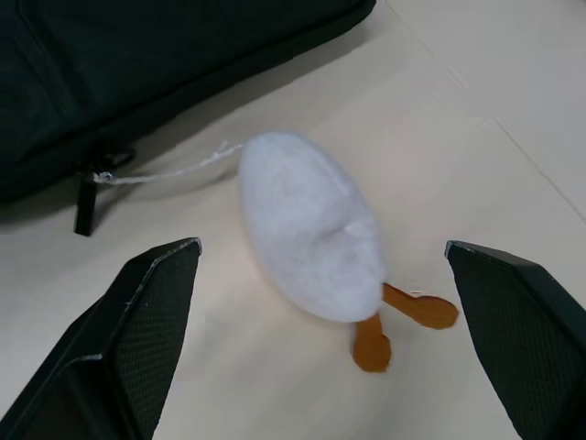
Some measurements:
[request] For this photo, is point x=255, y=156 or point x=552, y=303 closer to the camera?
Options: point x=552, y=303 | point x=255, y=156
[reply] point x=552, y=303
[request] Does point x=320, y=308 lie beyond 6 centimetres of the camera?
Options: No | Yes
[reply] Yes
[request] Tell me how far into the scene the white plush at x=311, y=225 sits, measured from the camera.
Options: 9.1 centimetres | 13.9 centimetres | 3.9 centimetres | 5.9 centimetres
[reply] 13.9 centimetres
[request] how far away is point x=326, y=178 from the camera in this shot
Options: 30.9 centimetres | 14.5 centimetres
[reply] 14.5 centimetres
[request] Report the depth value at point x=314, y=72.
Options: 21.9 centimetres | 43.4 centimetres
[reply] 21.9 centimetres
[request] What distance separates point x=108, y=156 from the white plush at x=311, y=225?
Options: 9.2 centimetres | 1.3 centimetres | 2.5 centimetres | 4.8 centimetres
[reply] 9.2 centimetres
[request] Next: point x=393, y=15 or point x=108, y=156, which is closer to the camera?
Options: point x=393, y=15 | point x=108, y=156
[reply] point x=108, y=156
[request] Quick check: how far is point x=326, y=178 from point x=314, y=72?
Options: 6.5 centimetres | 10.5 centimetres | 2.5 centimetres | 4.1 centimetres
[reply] 10.5 centimetres
